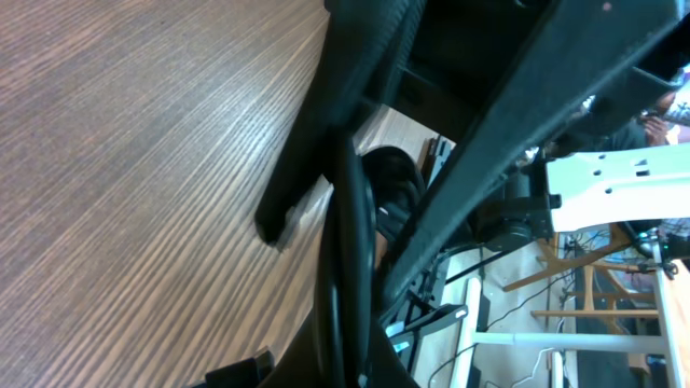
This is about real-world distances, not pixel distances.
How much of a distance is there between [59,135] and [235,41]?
7.18 inches

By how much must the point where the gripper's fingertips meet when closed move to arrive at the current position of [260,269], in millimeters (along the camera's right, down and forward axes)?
(-74, 32, 212)

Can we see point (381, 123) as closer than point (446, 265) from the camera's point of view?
No

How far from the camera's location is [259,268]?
307 millimetres

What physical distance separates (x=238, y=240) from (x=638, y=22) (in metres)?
0.289

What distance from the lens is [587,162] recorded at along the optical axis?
0.304 m

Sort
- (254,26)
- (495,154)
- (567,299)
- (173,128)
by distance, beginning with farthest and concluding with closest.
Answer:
(567,299)
(254,26)
(173,128)
(495,154)

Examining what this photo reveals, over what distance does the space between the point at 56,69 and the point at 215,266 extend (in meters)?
0.185

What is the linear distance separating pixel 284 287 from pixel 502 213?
213 millimetres

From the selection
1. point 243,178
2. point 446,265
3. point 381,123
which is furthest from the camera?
point 381,123

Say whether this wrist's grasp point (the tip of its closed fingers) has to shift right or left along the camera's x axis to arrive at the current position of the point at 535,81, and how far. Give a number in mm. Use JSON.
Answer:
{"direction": "right", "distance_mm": 36}

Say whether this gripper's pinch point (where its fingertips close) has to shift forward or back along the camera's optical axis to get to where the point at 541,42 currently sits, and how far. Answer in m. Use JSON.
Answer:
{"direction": "back", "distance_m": 0.031}

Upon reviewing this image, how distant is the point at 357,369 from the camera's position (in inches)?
2.41

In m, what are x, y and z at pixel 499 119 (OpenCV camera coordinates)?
(0.029, -0.014, 0.065)

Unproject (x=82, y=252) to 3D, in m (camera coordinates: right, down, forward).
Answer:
(-0.177, 0.039, 0.233)

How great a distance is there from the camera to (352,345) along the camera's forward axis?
0.061 metres

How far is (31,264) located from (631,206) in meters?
0.442

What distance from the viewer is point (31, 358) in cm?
20.5

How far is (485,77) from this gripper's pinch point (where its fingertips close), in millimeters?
85

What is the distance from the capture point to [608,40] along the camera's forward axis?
0.215ft

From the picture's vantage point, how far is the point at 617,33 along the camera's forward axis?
0.065m

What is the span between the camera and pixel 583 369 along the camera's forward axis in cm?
208.2

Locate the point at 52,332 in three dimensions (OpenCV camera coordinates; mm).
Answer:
(-181, 85, 214)

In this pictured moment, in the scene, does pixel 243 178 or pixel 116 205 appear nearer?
pixel 116 205

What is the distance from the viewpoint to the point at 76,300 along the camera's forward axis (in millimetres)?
224

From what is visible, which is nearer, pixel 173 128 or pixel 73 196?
pixel 73 196

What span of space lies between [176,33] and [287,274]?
24.2 cm
